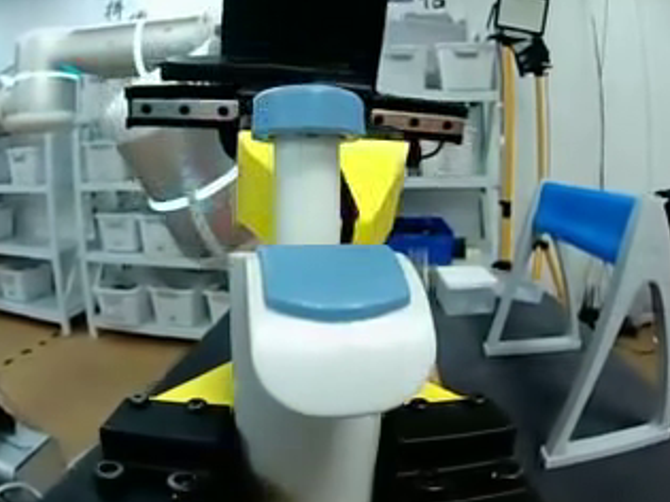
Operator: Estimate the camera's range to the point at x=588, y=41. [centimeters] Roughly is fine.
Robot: Around 234cm
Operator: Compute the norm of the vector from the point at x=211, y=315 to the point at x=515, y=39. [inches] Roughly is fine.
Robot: Around 86in
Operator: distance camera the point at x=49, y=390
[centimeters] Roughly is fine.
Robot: Around 181cm
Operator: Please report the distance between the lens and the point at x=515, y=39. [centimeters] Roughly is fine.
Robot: Around 180cm
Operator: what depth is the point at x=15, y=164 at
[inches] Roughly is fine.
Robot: Around 91in
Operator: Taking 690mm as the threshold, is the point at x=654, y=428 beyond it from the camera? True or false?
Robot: False
